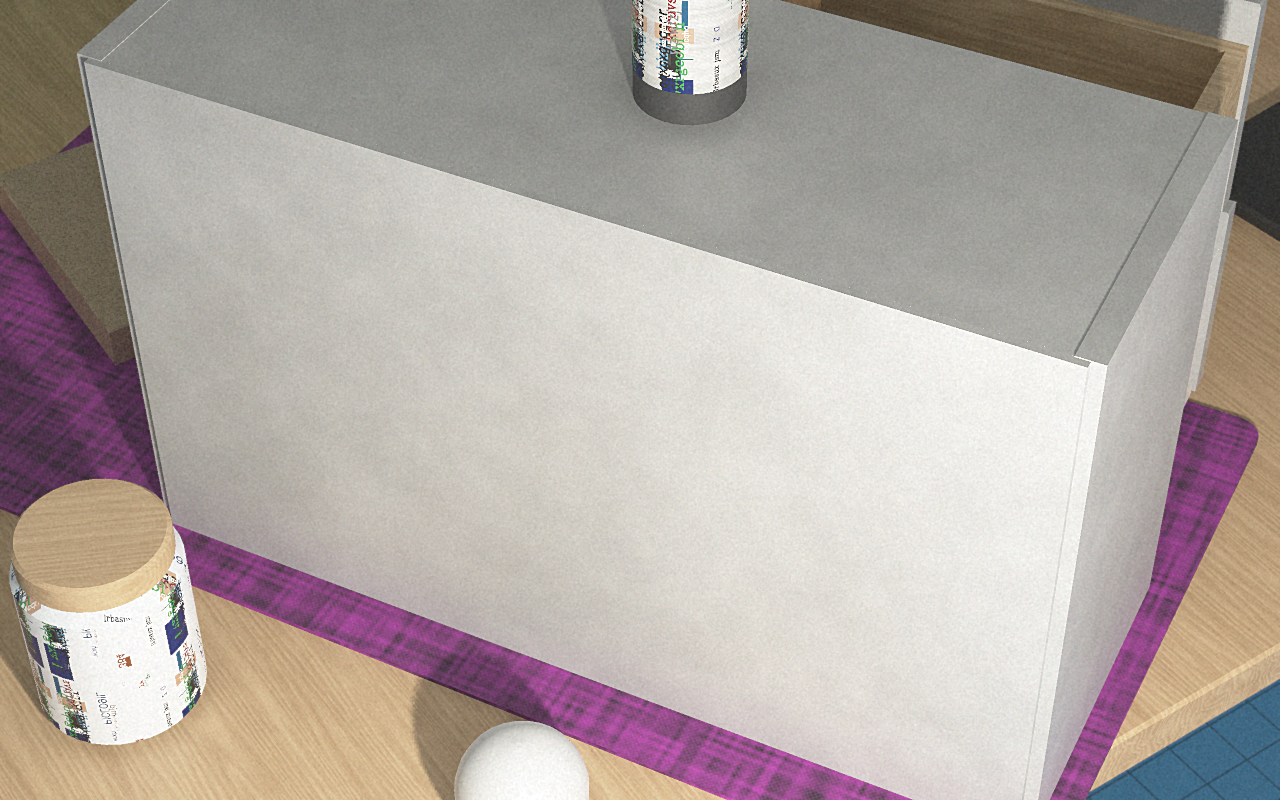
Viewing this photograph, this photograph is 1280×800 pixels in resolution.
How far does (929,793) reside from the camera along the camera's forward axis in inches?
42.09

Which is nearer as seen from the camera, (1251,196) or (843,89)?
(843,89)

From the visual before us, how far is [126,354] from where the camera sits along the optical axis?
128.6cm

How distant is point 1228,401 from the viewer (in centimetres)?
126.4

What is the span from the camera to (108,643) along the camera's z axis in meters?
1.054

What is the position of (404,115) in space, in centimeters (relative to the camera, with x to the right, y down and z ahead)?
(-9.3, -11.3, 99.2)

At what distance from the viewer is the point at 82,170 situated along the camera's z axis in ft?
4.493

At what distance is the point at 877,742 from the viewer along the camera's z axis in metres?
1.063

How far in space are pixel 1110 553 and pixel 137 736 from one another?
1.404 ft

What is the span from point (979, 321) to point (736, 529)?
0.167m

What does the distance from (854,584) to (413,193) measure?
0.773ft

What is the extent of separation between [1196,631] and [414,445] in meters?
0.370

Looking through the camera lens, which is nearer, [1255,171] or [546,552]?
[546,552]

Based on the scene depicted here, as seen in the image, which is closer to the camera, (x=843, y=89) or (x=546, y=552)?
(x=843, y=89)

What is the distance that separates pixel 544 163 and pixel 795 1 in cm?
18.5

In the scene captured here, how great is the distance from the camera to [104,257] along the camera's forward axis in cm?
131.4

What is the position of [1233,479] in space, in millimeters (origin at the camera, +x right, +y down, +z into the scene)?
(289, 39, 1219)

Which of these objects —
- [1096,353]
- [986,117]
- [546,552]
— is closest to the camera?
[1096,353]

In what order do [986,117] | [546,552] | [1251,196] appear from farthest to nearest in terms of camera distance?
[1251,196] → [546,552] → [986,117]

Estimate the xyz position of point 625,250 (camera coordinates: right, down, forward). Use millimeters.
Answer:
(-5, -57, 947)

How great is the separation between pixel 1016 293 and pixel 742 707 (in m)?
0.267

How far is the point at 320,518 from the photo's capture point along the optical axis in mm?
1145

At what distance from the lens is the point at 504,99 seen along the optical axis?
3.280ft
